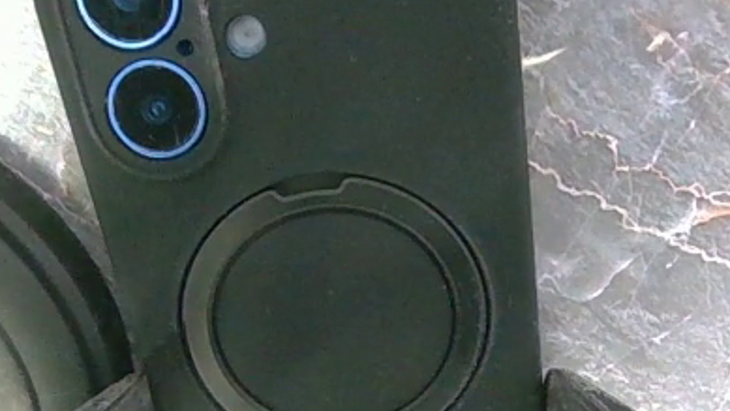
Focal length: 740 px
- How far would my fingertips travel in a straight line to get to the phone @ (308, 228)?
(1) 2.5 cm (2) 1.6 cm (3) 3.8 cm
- 3
